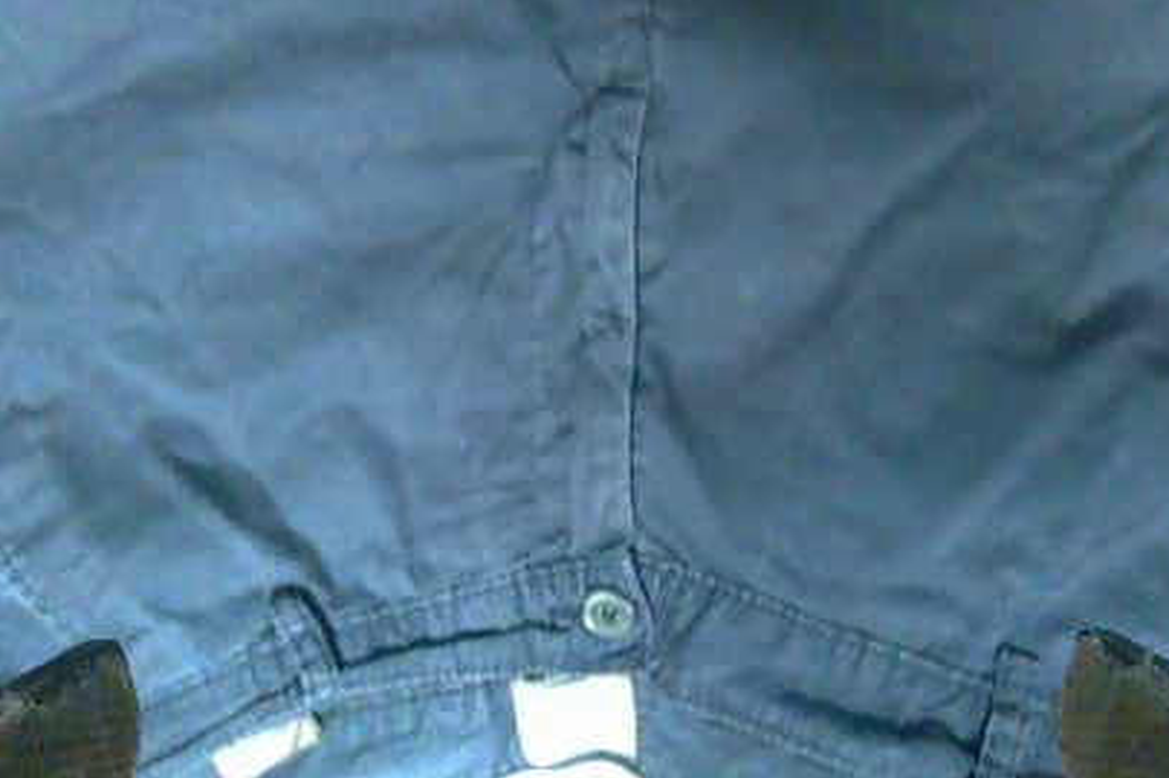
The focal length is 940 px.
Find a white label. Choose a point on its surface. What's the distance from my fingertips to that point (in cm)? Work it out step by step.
Where the fingertips would meet: at (588, 717), depth ≈ 9.5 cm
White label: at (577, 712), depth ≈ 29.6 cm
Ahead = object depth − fingertip depth = 29.6 − 9.5 = 20.1 cm
Right of the fingertips ≈ -0.4 cm
Down from the fingertips ≈ 7.3 cm
Straight-line distance = √(ahead² + right² + down²) = √(20.1² + (-0.4)² + 7.3²) = 21.4 cm
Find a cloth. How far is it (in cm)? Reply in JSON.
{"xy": [710, 276], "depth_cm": 26.1}
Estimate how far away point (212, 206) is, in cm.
25.9
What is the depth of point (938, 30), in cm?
24.1
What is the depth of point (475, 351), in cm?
27.0
